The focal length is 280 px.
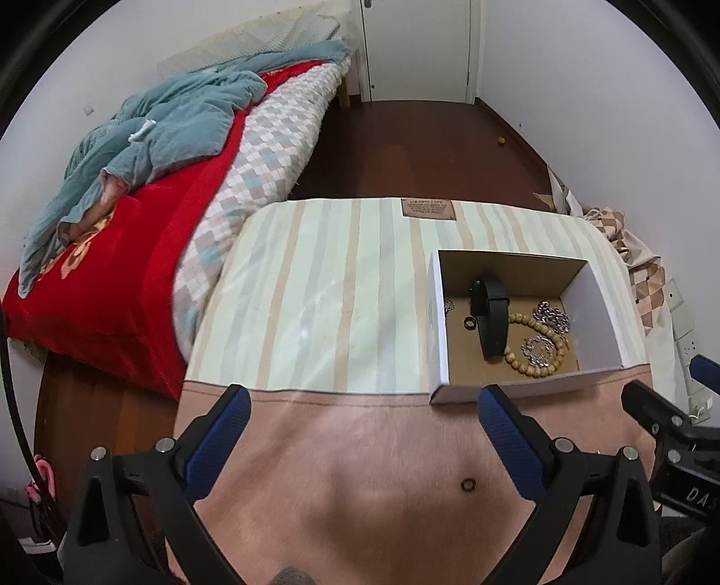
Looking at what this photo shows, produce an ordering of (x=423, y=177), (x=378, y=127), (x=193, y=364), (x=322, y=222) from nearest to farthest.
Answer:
(x=193, y=364), (x=322, y=222), (x=423, y=177), (x=378, y=127)

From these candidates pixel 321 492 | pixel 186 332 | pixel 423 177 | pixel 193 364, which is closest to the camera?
pixel 321 492

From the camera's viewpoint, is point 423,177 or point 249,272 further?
point 423,177

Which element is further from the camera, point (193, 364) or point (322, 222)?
point (322, 222)

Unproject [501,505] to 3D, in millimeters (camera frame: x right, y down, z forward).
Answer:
(123, 177, 175)

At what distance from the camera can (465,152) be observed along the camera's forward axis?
4.115ft

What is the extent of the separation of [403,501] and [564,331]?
243 mm

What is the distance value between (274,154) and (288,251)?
29.0 cm

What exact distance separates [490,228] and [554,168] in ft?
3.891

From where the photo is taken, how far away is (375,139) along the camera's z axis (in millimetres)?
1368

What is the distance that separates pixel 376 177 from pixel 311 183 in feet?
0.991

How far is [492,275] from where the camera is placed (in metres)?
0.244

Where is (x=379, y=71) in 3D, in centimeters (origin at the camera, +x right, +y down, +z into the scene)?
(12.6, -177.8, 153.4)

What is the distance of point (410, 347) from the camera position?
263 millimetres

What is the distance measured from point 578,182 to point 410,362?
1238 millimetres

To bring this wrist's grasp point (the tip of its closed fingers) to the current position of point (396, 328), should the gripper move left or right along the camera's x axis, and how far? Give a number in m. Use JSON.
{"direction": "right", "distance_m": 0.034}

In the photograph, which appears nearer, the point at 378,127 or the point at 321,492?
the point at 321,492

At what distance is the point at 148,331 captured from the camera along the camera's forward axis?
29.0cm

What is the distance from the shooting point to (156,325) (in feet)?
0.930

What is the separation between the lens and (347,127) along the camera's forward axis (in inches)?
58.72

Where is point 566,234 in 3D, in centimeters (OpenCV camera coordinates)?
(30.5, -10.6, 32.0)

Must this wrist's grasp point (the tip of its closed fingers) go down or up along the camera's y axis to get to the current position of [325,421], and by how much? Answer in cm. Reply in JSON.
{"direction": "down", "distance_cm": 7.0}

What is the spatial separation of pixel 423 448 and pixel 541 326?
0.579ft

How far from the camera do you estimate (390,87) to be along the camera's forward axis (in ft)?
5.461

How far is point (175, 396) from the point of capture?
0.412m

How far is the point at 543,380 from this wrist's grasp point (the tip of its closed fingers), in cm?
13.9

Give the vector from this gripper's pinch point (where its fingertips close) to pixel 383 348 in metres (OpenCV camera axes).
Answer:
(0.021, 0.007, 0.134)
